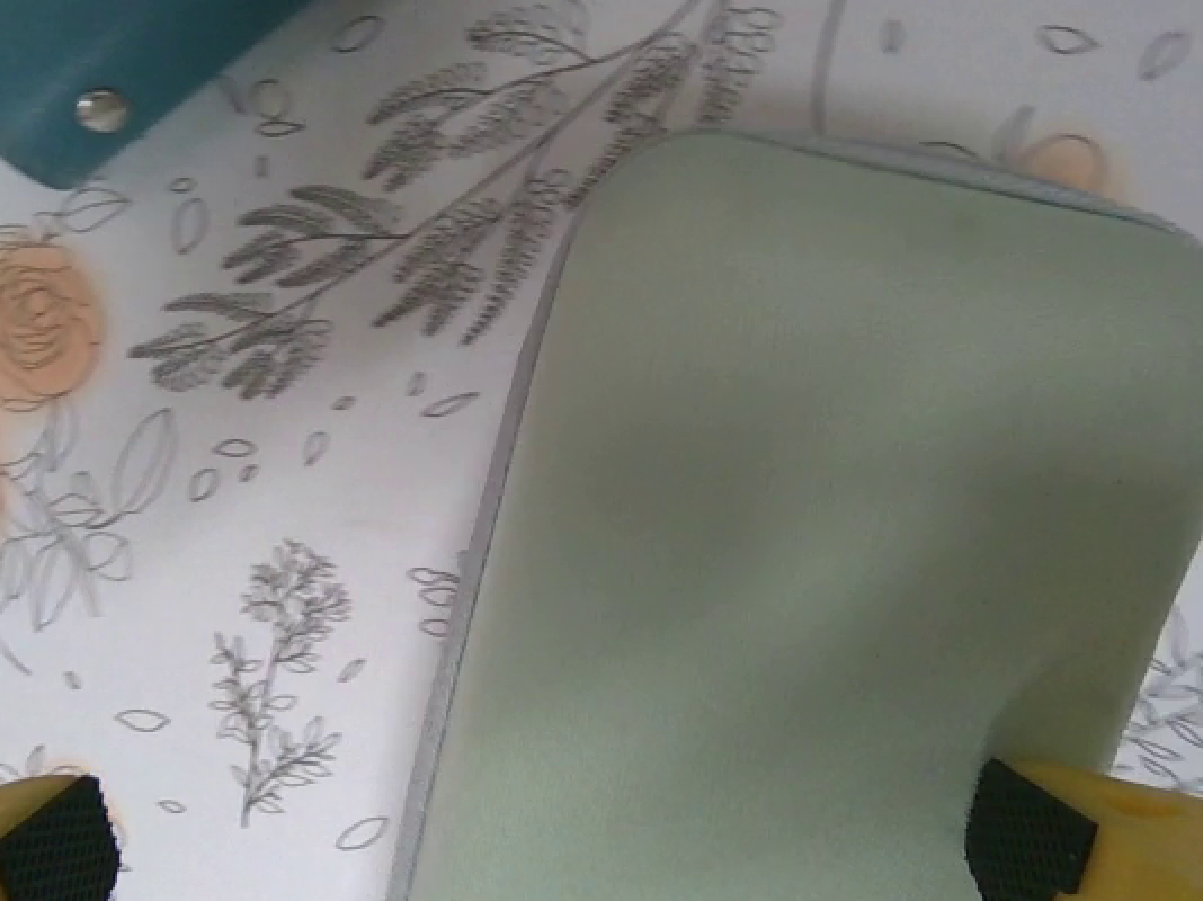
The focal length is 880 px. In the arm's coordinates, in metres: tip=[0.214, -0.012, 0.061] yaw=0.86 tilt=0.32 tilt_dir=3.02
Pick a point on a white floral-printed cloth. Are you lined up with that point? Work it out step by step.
White floral-printed cloth: pixel (143, 616)
Where the gripper would land: (577, 689)
Offset right in the picture ≈ -0.080 m
Offset up in the picture ≈ 0.001 m
Picture right, in the arm's axes = (cos(yaw), sin(yaw)) = (cos(0.86), sin(0.86)) = (0.652, 0.758)
Picture up, in the arm's axes = (-sin(yaw), cos(yaw)) = (-0.758, 0.652)
Move = offset right × picture right + offset up × picture up = -0.080 × (0.652, 0.758) + 0.001 × (-0.758, 0.652) = (-0.053, -0.060) m
New position = tip + move = (0.214, -0.012) + (-0.053, -0.060) = (0.161, -0.072) m
Length of the move = √((-0.053)² + (-0.060)²) = 0.080 m
Lined up (within 0.02 m)? 0.080 ≥ 0.02, so no
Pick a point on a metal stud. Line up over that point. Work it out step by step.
Metal stud: pixel (100, 111)
Where the gripper would land: (577, 689)
Offset right in the picture ≈ -0.067 m
Offset up in the picture ≈ 0.081 m
Picture right, in the arm's axes = (cos(yaw), sin(yaw)) = (cos(0.86), sin(0.86)) = (0.652, 0.758)
Picture up, in the arm's axes = (-sin(yaw), cos(yaw)) = (-0.758, 0.652)
Move = offset right × picture right + offset up × picture up = -0.067 × (0.652, 0.758) + 0.081 × (-0.758, 0.652) = (-0.105, 0.002) m
New position = tip + move = (0.214, -0.012) + (-0.105, 0.002) = (0.109, -0.010) m
Length of the move = √((-0.105)² + 0.002²) = 0.105 m
Already lined up (within 0.02 m)? 0.105 ≥ 0.02, so no
